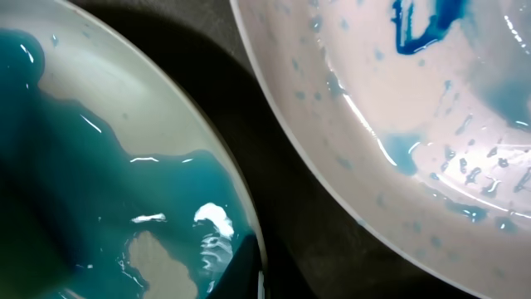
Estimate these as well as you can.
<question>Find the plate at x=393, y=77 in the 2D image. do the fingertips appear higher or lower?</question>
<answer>lower</answer>
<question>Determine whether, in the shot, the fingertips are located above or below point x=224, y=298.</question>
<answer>above</answer>
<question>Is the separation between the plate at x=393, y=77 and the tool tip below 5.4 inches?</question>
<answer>yep</answer>
